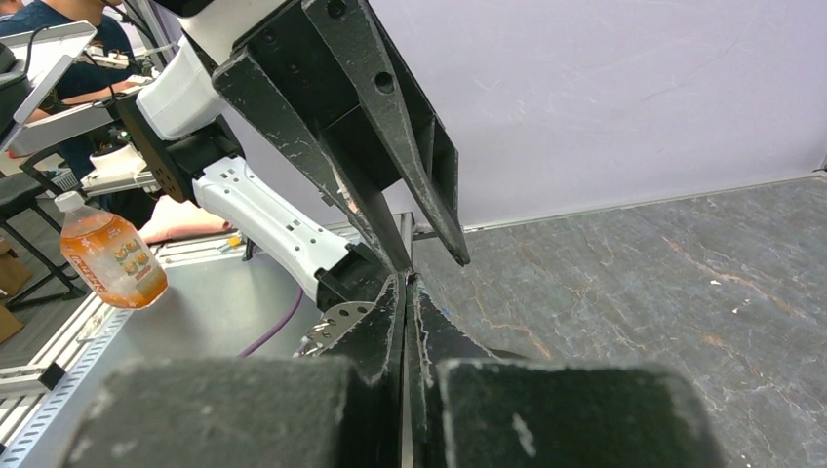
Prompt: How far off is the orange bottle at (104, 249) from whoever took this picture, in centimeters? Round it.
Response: 61 cm

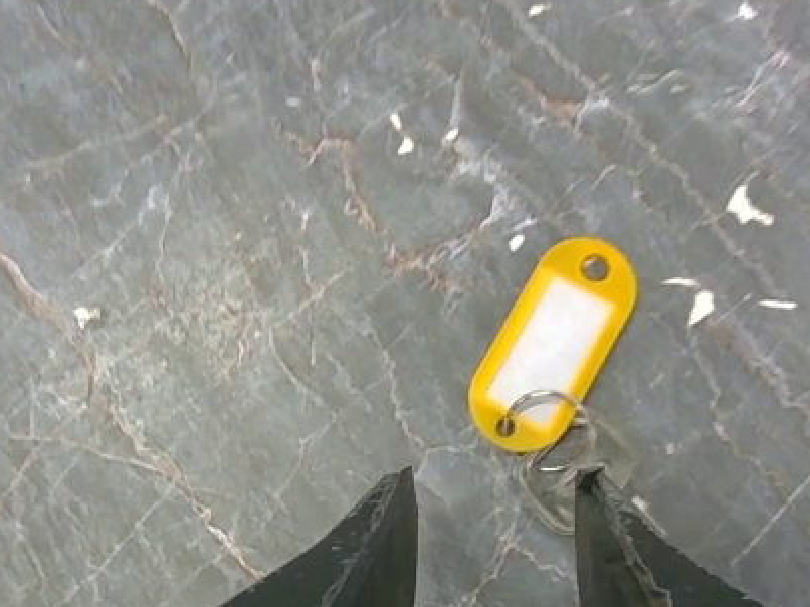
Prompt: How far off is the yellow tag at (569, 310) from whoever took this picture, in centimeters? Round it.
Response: 18 cm

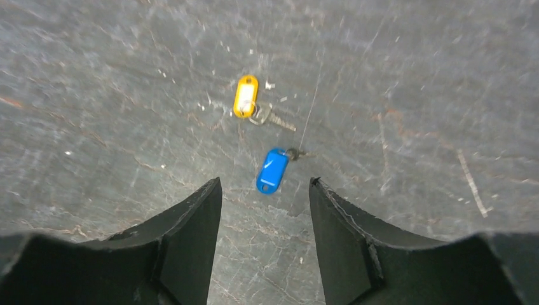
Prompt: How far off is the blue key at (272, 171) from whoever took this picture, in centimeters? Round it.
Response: 28 cm

